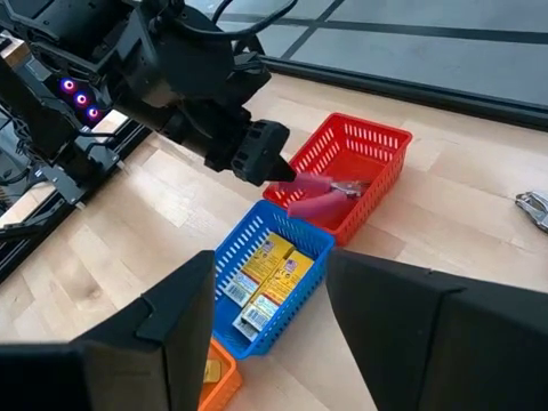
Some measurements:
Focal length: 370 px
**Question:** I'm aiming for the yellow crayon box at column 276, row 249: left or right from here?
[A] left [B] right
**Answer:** [B]

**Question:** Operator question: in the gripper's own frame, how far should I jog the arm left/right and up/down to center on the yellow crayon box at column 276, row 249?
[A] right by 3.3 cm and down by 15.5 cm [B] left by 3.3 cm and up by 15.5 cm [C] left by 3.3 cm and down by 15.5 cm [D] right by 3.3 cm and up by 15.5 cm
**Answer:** [A]

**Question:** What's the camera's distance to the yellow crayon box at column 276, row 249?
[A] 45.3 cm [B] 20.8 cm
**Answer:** [A]

